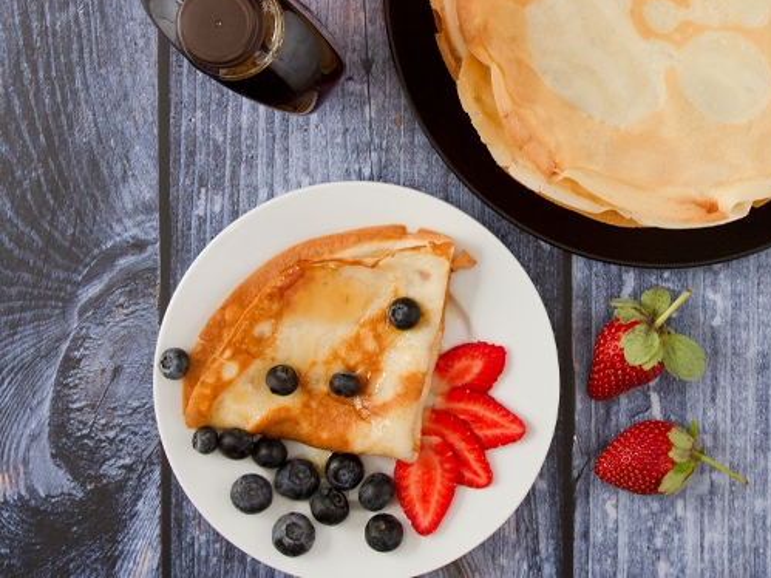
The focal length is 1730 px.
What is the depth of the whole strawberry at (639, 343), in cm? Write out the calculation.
Opposite edges: (593, 355), (705, 355)
Physical span ≈ 4.9 cm
Span in pixels = 705 - 593 = 112 px
Distance from the camera = focal length × physical span / span in pixels = 1730 × 4.9 / 112 = 75.7 cm
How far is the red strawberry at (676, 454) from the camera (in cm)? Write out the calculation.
Opposite edges: (599, 478), (737, 473)
Physical span ≈ 6.1 cm
Span in pixels = √((737 - 599)² + (478 - 473)²) = 138 px
Distance from the camera = focal length × physical span / span in pixels = 1730 × 6.1 / 138 = 76.5 cm
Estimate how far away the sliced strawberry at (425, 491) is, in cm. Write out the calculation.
Opposite edges: (425, 435), (425, 536)
Physical span ≈ 4.4 cm
Span in pixels = 536 - 435 = 101 px
Distance from the camera = focal length × physical span / span in pixels = 1730 × 4.4 / 101 = 75.4 cm
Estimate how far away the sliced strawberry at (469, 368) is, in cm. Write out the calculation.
Opposite edges: (434, 368), (503, 368)
Physical span ≈ 3.0 cm
Span in pixels = 503 - 434 = 69 px
Distance from the camera = focal length × physical span / span in pixels = 1730 × 3.0 / 69 = 75.2 cm
